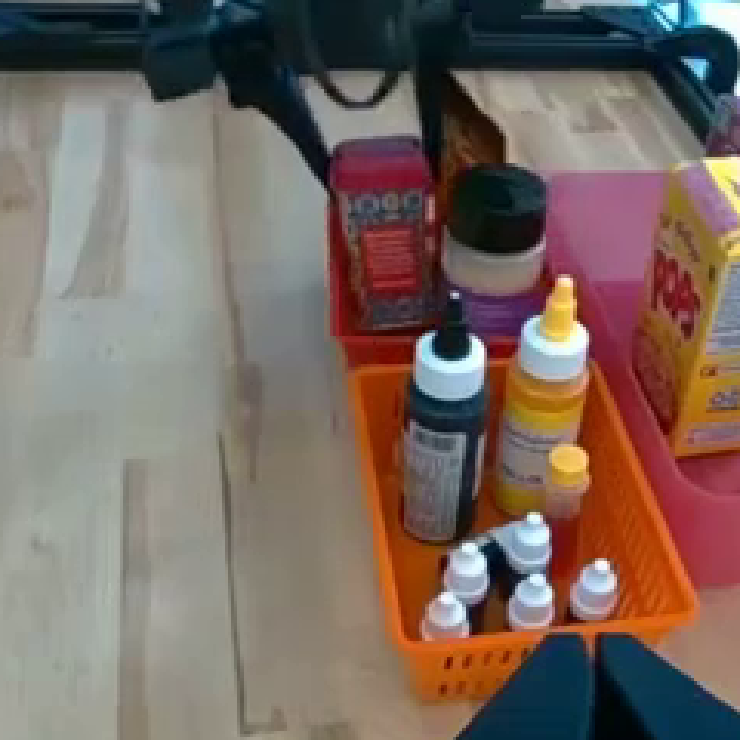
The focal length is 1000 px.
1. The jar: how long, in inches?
Approximately 2.9 inches
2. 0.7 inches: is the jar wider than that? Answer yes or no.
Yes
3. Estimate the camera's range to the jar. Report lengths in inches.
Approximately 17.2 inches
